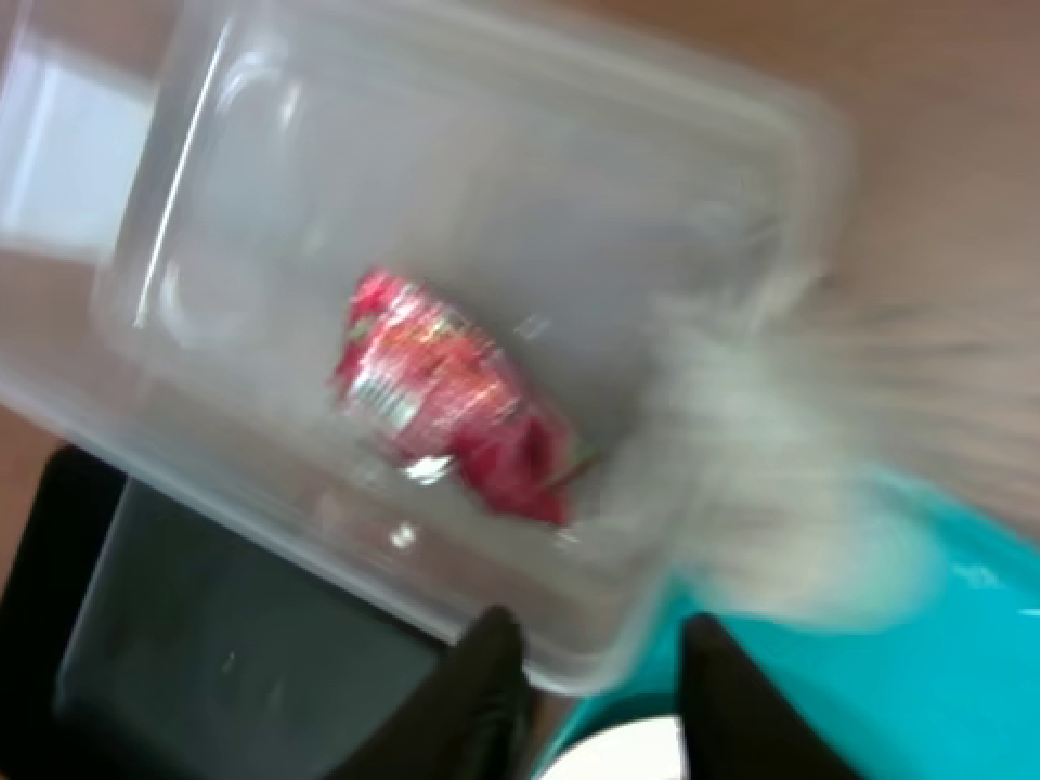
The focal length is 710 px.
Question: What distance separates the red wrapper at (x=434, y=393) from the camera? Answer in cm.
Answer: 30.6 cm

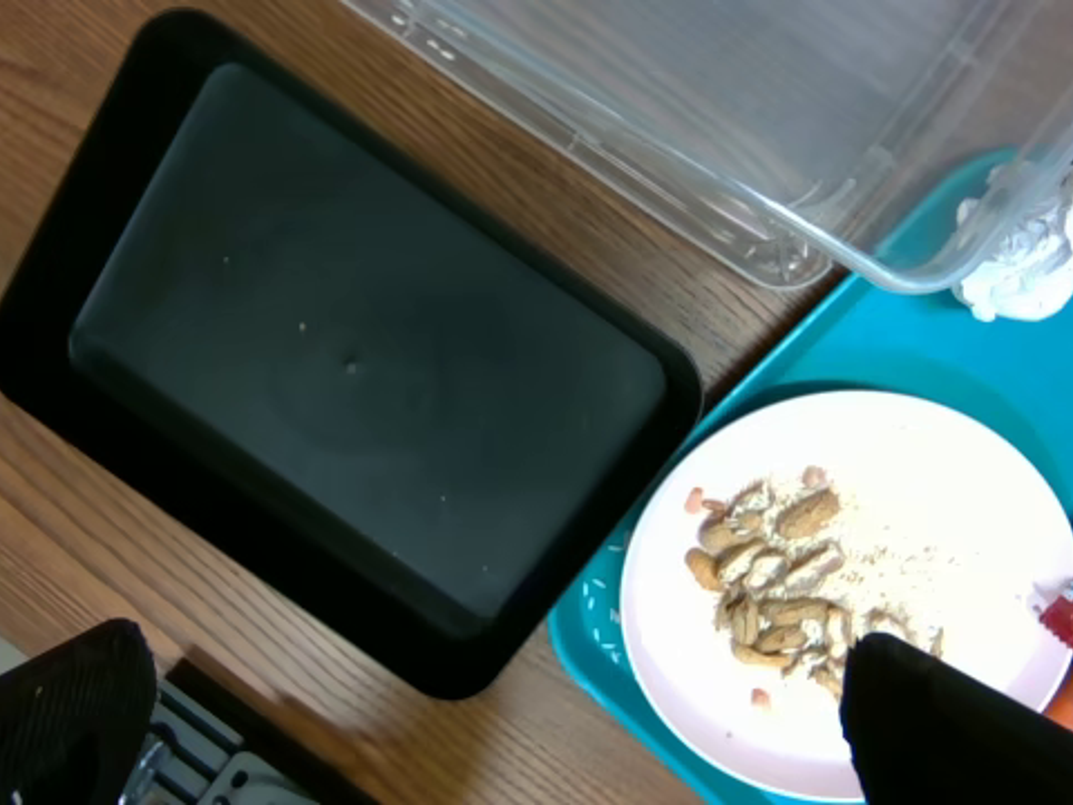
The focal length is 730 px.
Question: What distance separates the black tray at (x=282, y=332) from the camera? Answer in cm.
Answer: 33.7 cm

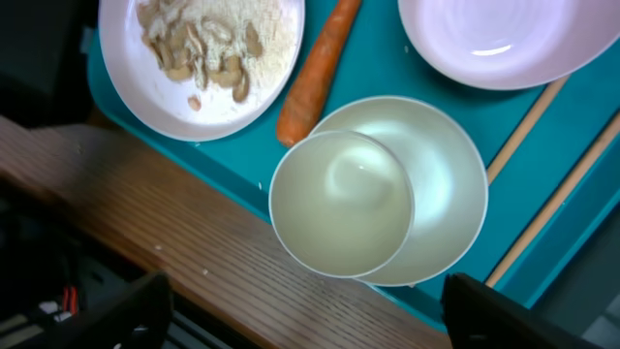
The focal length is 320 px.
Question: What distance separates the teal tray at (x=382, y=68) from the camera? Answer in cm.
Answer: 23.3 cm

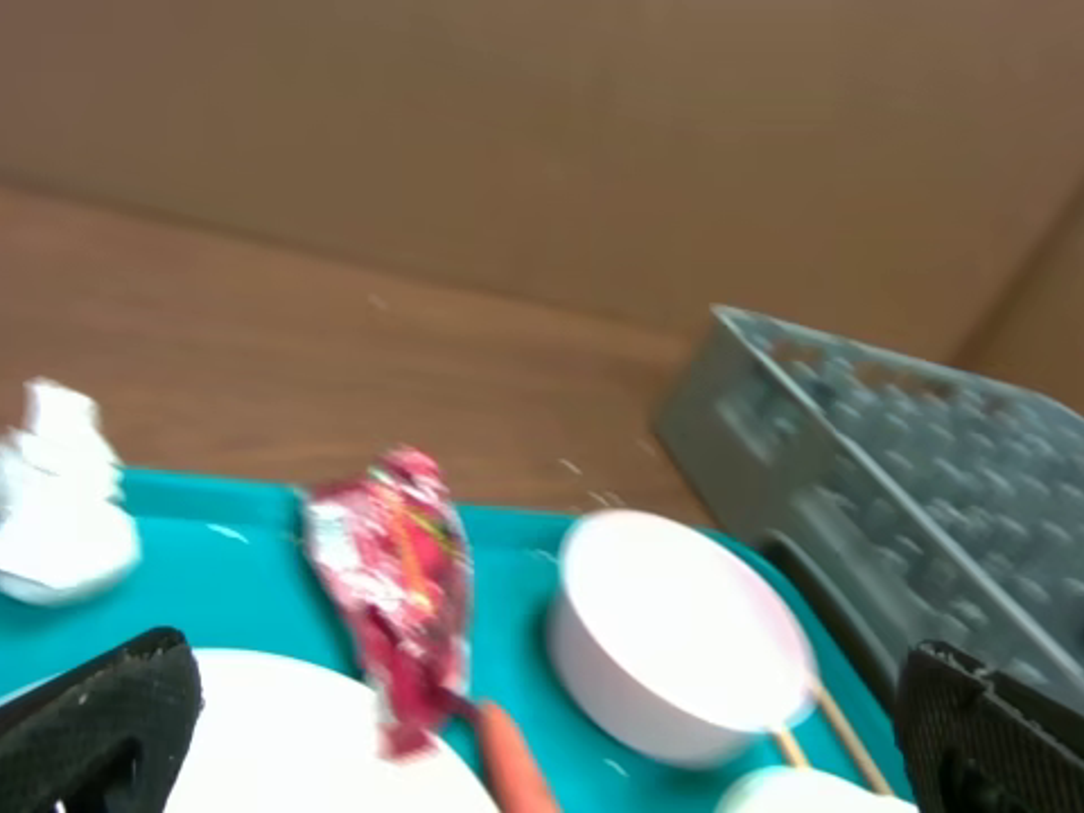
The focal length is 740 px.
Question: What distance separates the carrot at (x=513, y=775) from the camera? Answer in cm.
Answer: 25.9 cm

